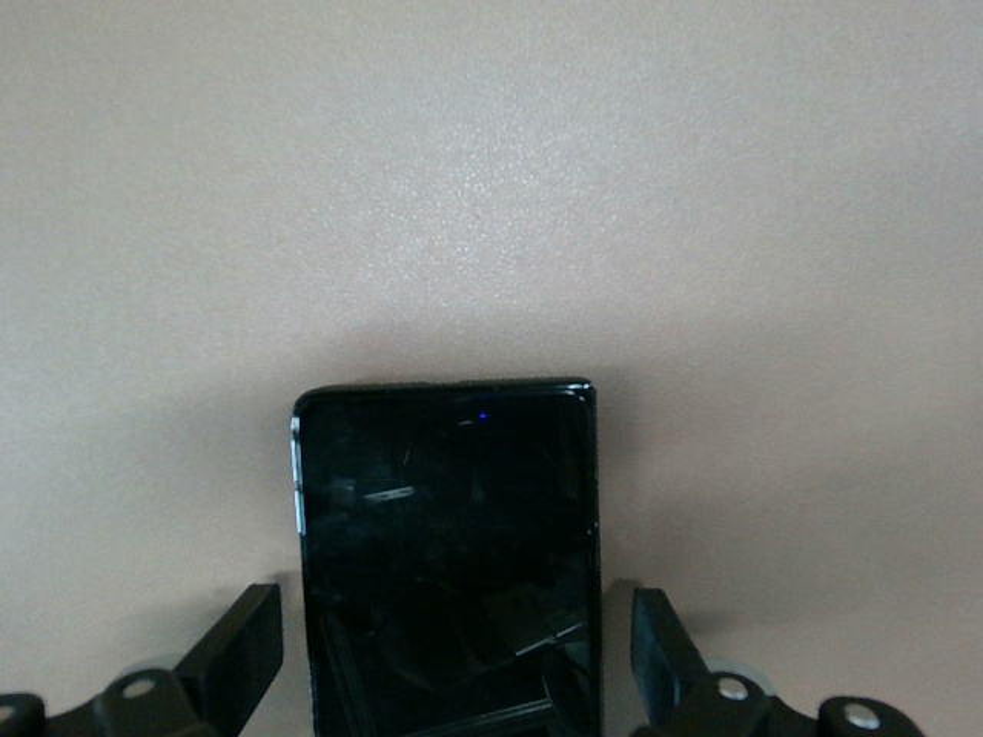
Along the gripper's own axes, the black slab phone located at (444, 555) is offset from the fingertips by 0.1 centimetres to the left, 2.4 centimetres up and 2.8 centimetres back.
